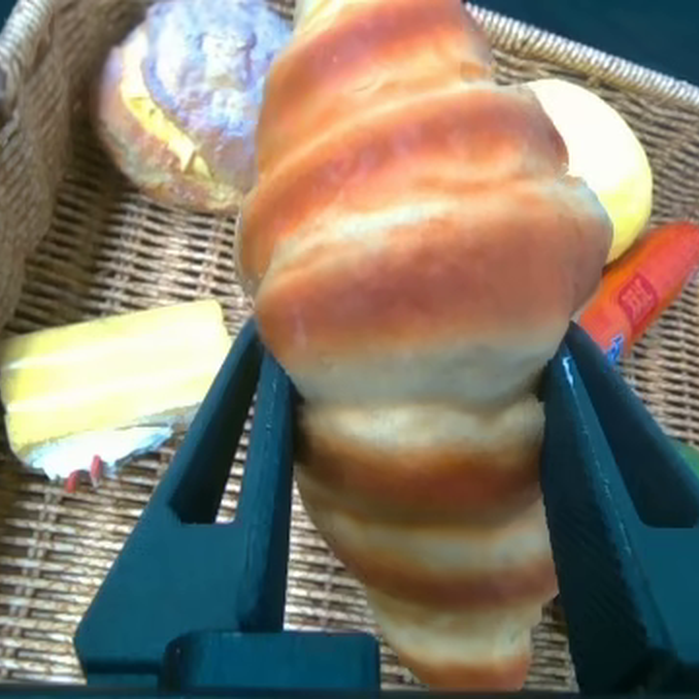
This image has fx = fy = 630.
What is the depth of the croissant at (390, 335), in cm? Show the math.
Actual span ≈ 4.5 cm
Endpoints: (256, 315), (548, 360)
Span in the image = √((548 − 256)² + (360 − 315)²) = 295 px
Depth = focal length × actual span / span in the image = 630 × 4.5 / 295 = 9.6 cm
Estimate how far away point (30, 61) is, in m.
0.18
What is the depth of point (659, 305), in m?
0.25
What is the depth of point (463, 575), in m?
0.11
